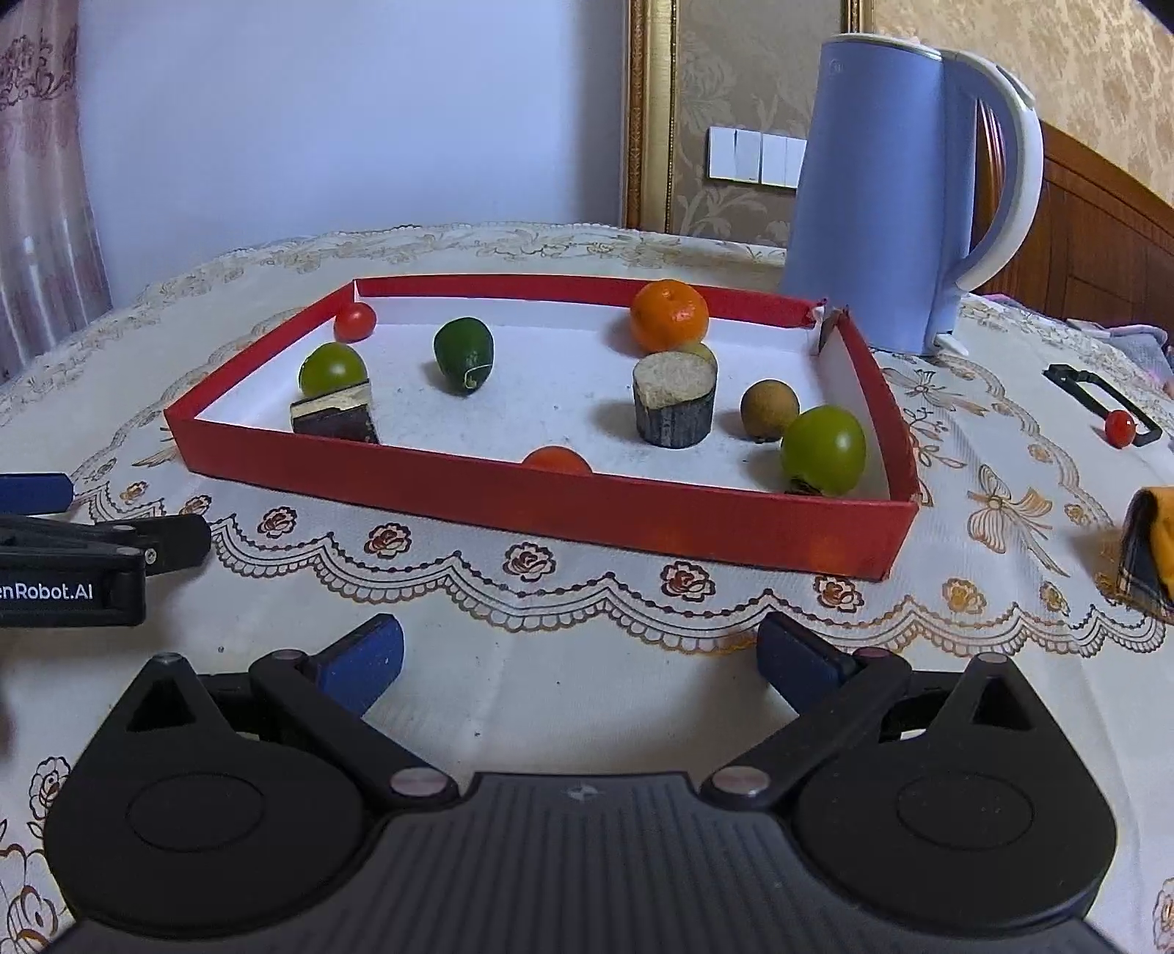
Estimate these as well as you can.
Were the wrist camera rolled upside down about its lens axis, would the blue kettle near 886,180 show up to the right or left of the red tomato near 356,319? Return JSON.

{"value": "left"}

Would nudging the dark green fruit near 462,346 rightward in the camera's view give it more room from the blue kettle near 886,180? Return JSON.

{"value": "no"}

Is the red tomato near 356,319 closer to the image's right edge than to its left edge? Return JSON.

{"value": "no"}

